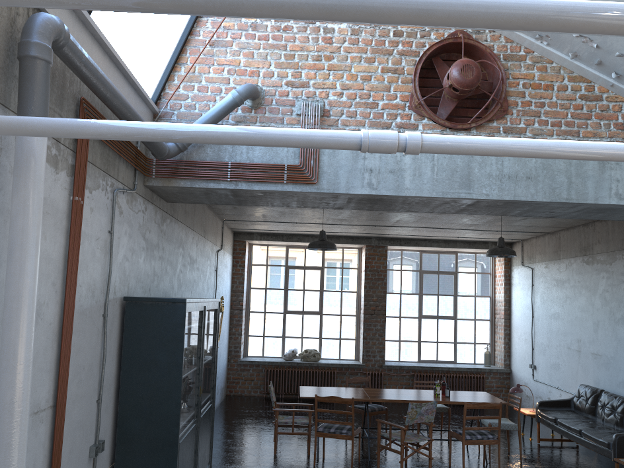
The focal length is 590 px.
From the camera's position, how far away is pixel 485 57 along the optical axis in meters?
6.38

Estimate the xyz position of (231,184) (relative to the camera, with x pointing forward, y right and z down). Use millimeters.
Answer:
(6001, -820, -509)

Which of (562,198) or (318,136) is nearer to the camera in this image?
(318,136)

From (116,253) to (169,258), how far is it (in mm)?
2136

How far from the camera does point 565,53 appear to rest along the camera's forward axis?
20.2ft

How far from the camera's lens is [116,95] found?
166 inches

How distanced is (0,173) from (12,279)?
0.62 meters

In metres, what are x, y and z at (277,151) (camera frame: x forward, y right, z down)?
(6.05, -0.35, -0.85)

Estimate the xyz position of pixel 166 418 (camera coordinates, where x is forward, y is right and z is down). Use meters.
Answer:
(5.21, -1.30, 1.64)

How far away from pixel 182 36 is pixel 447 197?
3.25 metres

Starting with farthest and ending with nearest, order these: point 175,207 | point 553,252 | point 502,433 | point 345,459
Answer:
point 553,252 → point 502,433 → point 345,459 → point 175,207

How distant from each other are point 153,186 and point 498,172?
3.57 meters

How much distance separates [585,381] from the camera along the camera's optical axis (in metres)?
10.4

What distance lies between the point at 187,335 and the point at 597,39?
16.1 ft

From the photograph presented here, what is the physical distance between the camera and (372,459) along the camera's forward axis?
864 centimetres

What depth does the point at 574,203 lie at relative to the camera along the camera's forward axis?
614 cm

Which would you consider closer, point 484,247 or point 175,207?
point 175,207

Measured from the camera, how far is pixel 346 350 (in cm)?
1485

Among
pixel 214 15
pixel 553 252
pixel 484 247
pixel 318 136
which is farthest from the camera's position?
pixel 484 247

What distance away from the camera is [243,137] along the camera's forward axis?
110 inches

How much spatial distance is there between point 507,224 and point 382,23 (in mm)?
10298

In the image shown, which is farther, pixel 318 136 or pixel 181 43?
pixel 181 43

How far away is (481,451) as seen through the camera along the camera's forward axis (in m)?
9.32
